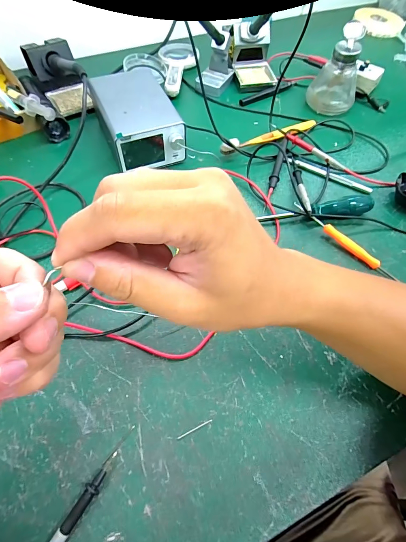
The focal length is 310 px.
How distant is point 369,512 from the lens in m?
0.405

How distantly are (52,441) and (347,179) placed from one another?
47.7 centimetres

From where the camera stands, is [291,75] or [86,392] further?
[291,75]

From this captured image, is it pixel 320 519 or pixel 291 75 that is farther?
pixel 291 75

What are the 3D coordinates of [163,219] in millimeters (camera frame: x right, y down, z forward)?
(-15, -20, 120)

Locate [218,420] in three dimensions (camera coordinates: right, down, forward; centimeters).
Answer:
(1.4, 13.7, 28.3)

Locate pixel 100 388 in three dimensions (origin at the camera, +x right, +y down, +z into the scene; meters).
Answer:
(-0.098, 0.112, 0.293)

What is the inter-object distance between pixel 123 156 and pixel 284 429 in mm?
371

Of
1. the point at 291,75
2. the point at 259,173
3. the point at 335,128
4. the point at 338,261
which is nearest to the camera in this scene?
the point at 338,261

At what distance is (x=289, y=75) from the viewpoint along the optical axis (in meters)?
0.581

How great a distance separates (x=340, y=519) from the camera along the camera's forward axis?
0.406m

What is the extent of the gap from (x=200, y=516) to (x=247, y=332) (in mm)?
161

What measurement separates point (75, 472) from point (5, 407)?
0.294 ft

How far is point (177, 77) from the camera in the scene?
1.781 feet

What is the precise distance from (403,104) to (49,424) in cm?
72.7

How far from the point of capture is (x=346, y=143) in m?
0.499

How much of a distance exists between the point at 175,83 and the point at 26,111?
0.244 m

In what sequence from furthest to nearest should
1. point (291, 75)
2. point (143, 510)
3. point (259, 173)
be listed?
point (291, 75) → point (259, 173) → point (143, 510)

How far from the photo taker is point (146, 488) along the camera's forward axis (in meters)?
0.254

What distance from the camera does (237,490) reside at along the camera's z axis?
0.839 ft

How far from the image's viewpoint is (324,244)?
15.48 inches

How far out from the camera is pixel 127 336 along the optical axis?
320 mm

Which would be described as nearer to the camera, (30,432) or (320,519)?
(30,432)
